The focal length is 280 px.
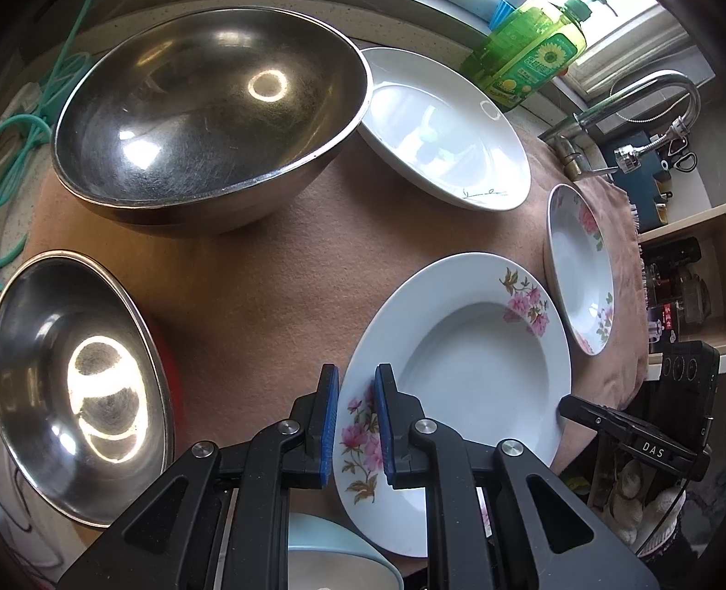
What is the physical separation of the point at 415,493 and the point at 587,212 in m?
0.340

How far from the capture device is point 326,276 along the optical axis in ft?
0.495

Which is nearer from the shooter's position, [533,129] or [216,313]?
[216,313]

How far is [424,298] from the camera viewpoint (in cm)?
14.1

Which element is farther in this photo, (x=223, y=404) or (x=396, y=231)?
(x=396, y=231)

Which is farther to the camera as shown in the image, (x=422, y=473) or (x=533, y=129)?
(x=533, y=129)

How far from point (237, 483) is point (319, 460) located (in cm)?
2.6

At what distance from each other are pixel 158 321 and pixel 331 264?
0.099 meters

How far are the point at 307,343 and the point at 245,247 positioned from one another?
0.060 metres

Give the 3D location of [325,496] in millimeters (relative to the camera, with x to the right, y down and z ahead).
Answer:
(-21, 114, 129)

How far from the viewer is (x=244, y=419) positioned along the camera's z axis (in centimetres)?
12.4

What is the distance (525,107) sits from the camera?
387mm

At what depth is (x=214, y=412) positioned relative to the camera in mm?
119

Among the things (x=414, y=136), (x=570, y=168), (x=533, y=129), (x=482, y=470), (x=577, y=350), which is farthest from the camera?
(x=533, y=129)

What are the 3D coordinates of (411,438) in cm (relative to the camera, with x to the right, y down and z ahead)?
(1.5, 4.3, 7.6)

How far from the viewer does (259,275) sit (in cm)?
13.8

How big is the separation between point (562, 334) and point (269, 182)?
0.226 meters

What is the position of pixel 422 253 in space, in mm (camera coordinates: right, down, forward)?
(38, -26, 177)

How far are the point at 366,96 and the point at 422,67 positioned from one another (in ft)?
0.597

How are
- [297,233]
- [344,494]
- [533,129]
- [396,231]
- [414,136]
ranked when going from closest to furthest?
1. [344,494]
2. [297,233]
3. [396,231]
4. [414,136]
5. [533,129]

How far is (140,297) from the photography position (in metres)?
0.112

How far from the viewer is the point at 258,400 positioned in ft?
0.420

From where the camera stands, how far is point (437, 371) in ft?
0.516
